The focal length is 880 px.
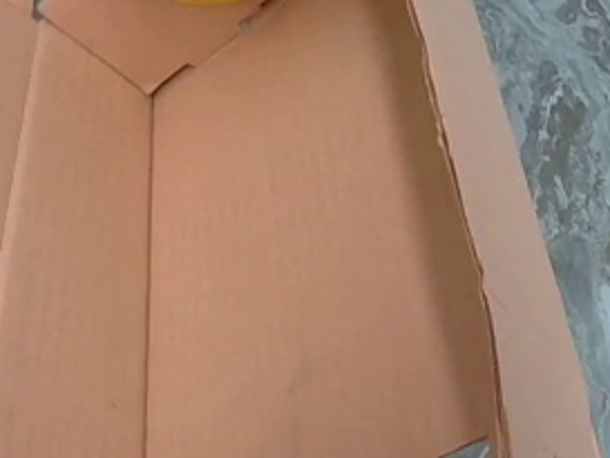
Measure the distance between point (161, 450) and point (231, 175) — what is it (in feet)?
0.21

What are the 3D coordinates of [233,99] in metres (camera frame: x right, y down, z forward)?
(-0.017, -0.031, 0.218)

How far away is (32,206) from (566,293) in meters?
0.25

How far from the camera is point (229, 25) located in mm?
228

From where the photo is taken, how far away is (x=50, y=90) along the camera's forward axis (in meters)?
0.22

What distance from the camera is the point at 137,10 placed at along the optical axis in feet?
0.74

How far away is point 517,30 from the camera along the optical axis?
41.7 cm

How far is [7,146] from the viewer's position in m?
0.20

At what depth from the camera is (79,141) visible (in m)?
0.22

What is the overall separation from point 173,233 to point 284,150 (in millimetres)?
38

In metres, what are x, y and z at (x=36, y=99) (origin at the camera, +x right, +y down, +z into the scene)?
(-0.063, -0.030, 0.215)

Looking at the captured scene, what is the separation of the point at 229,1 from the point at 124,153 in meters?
0.05

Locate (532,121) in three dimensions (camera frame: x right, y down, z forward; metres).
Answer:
(0.105, -0.049, 0.399)

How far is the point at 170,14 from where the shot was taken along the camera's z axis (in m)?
0.23

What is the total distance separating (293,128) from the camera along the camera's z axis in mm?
195

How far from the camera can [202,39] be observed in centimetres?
23.1
